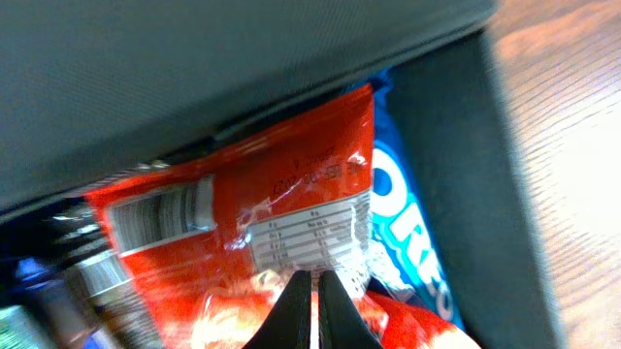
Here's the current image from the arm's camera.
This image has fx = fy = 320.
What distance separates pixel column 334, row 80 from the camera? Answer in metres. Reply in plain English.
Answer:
Relative to the camera, pixel column 334, row 80 sits at a depth of 0.077 m.
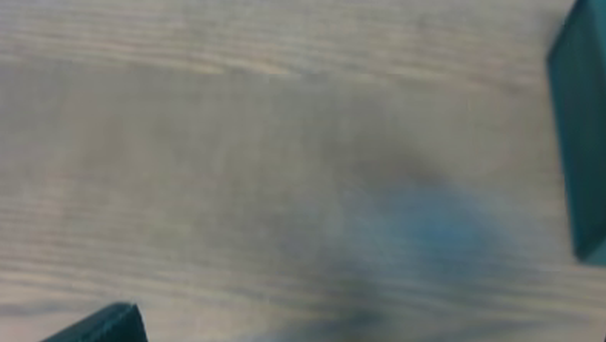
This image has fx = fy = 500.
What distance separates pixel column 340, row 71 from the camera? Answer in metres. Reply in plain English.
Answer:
Relative to the camera, pixel column 340, row 71 sits at a depth of 0.395 m.
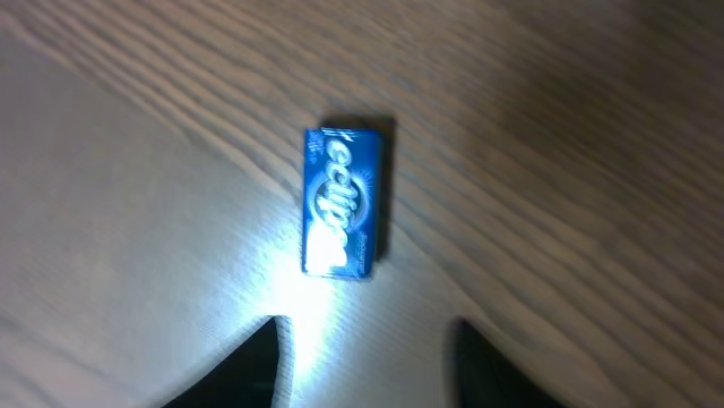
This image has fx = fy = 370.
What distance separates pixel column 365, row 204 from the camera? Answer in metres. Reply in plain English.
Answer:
Relative to the camera, pixel column 365, row 204 sits at a depth of 0.186 m.
